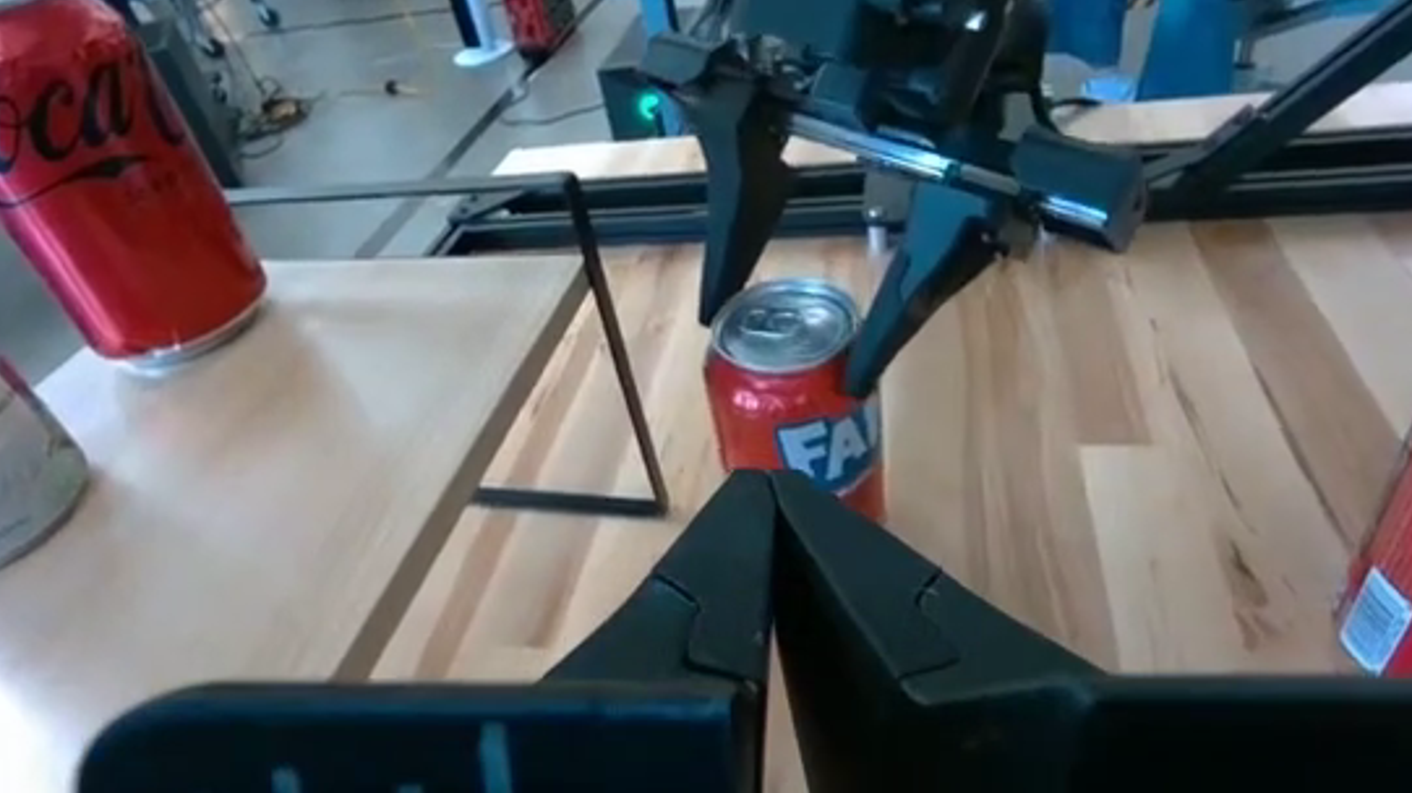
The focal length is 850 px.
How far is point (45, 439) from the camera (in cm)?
24.5
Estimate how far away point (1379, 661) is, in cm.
27.7
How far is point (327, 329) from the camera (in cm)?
31.3
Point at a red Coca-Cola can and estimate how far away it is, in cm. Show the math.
Position in the image: (30, 82)
Edges: (0, 222), (171, 102)
Span in the image = √((171 − 0)² + (222 − 102)²) = 209 px
Actual span ≈ 6.5 cm
Distance from the camera = focal length × actual span ÷ span in the image = 850 × 6.5 ÷ 209 = 26.4 cm
